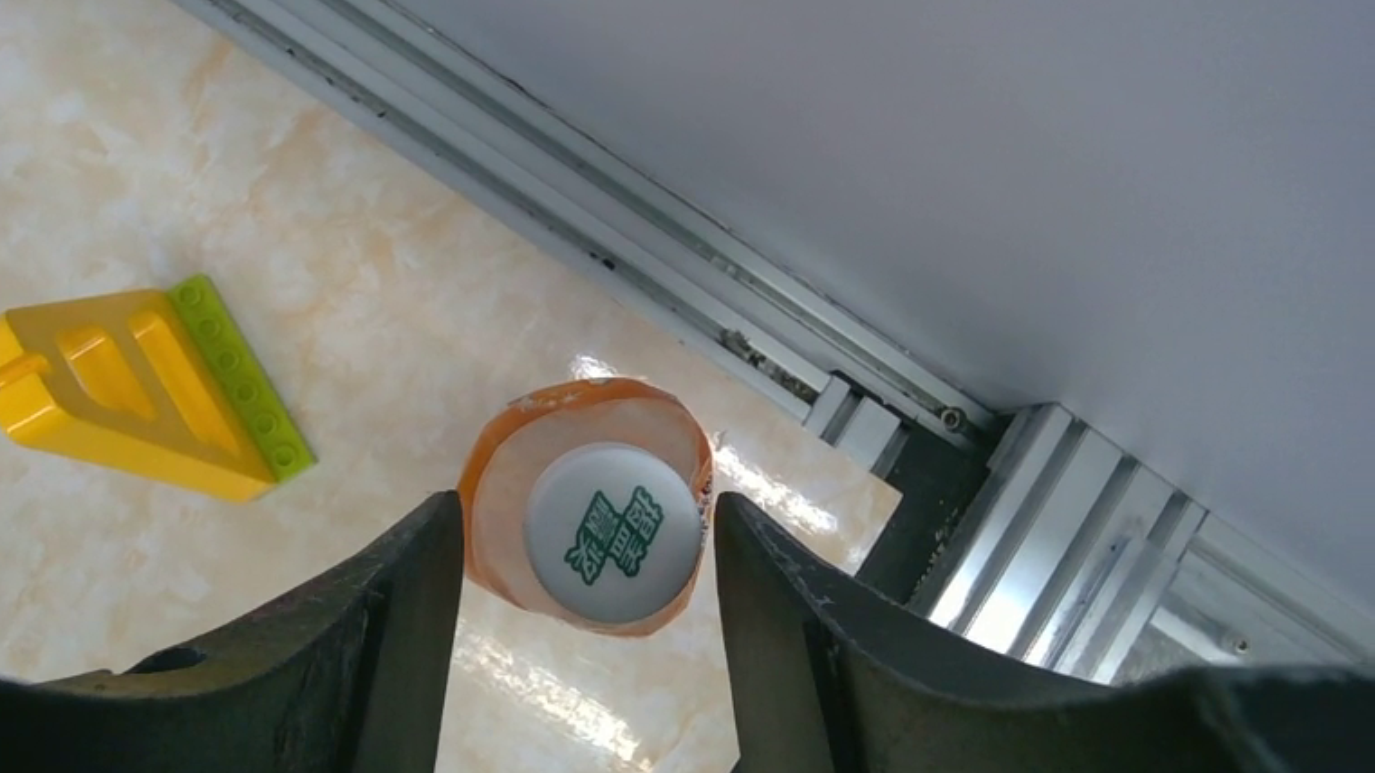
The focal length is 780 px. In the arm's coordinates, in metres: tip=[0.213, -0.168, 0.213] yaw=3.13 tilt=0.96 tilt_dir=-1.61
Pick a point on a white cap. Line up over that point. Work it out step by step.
White cap: pixel (611, 512)
Spot straight below the gripper: (588, 503)
Gap right in the image: about 0.003 m
Gap up in the image: about -0.001 m
Image right, in the arm's axes = (cos(yaw), sin(yaw)) = (cos(3.13), sin(3.13)) = (-1.000, 0.012)
Image up, in the arm's axes = (-sin(yaw), cos(yaw)) = (-0.012, -1.000)
Move = gap right * image right + gap up * image up = 0.003 * (-1.000, 0.012) + (-0.001) * (-0.012, -1.000) = (-0.003, 0.001) m
Goal = tip + move = (0.213, -0.168) + (-0.003, 0.001) = (0.210, -0.167) m
Distance to move = sqrt((-0.003)^2 + 0.001^2) = 0.003 m
Already lined up (within 0.02 m)? 0.003 < 0.02, so yes
